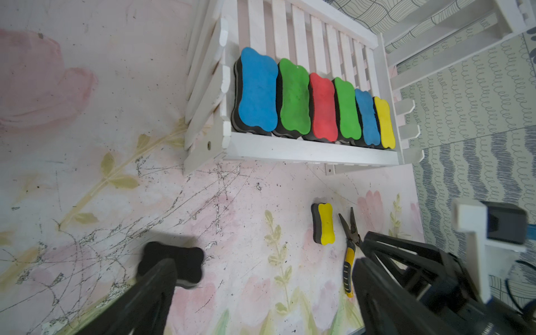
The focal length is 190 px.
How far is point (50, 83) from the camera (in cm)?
21.1
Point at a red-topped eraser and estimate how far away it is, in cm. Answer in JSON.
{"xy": [324, 131], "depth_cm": 19.8}
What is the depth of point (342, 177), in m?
0.43
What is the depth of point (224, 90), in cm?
13.0
